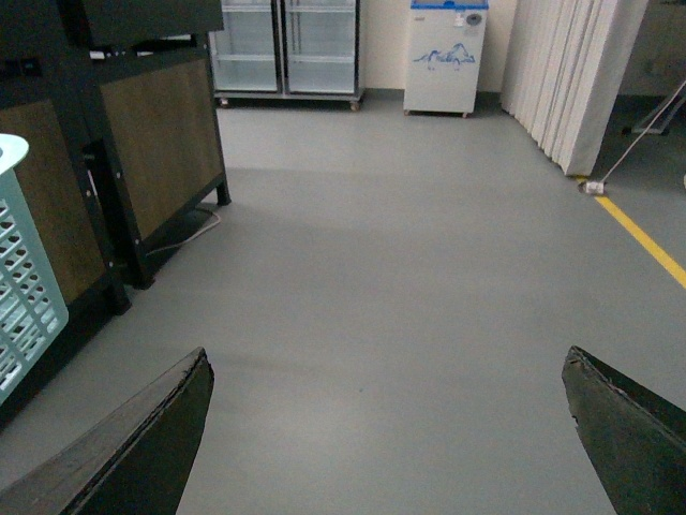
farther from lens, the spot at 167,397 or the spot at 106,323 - the spot at 106,323
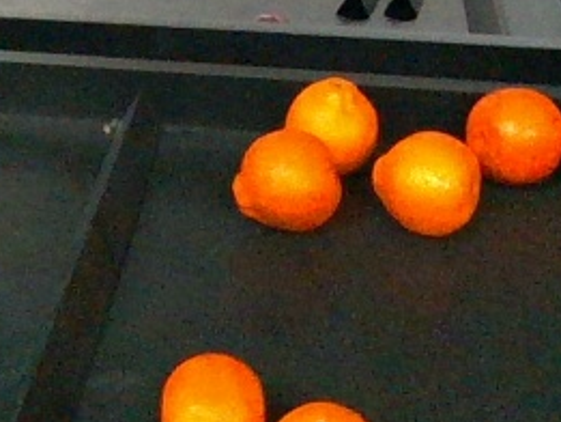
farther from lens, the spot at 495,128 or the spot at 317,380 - the spot at 495,128
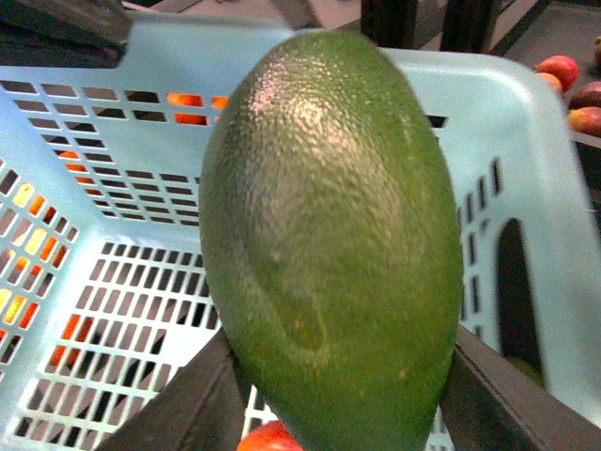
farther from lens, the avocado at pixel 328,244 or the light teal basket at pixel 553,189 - the light teal basket
